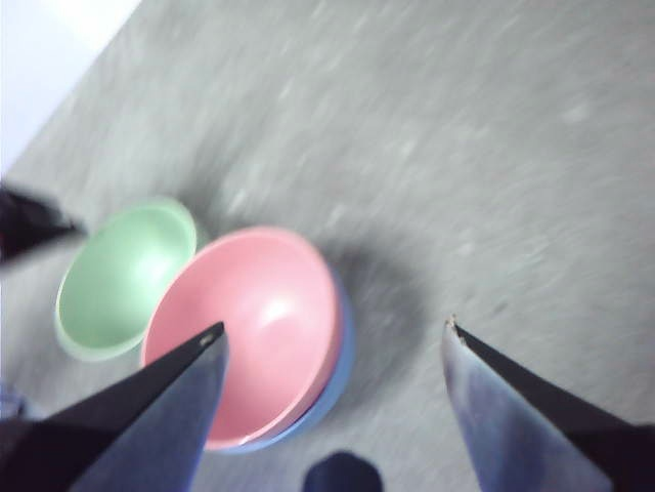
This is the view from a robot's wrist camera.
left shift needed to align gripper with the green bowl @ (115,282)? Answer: Yes
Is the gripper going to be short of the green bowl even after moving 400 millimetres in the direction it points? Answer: No
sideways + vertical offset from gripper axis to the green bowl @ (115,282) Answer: Left by 222 millimetres, then down by 133 millimetres
